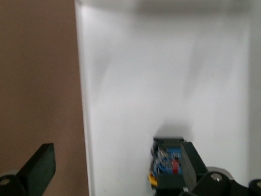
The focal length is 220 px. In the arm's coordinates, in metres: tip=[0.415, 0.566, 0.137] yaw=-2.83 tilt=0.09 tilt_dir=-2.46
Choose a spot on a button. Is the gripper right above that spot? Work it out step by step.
Button: pixel (167, 165)
Spot straight below the gripper: (115, 117)
Gap right in the picture ≈ 0.051 m
Gap up in the picture ≈ -0.044 m
Picture right, in the arm's axes = (cos(yaw), sin(yaw)) = (cos(-2.83), sin(-2.83)) = (-0.952, -0.307)
Picture up, in the arm's axes = (-sin(yaw), cos(yaw)) = (0.307, -0.952)
Move = gap right · picture right + gap up · picture up = 0.051 · (-0.952, -0.307) + (-0.044) · (0.307, -0.952) = (-0.062, 0.026) m
Goal = tip + move = (0.415, 0.566) + (-0.062, 0.026) = (0.353, 0.592) m
Distance to move = √((-0.062)² + 0.026²) = 0.067 m
Lined up (within 0.02 m)? 0.067 ≥ 0.02, so no
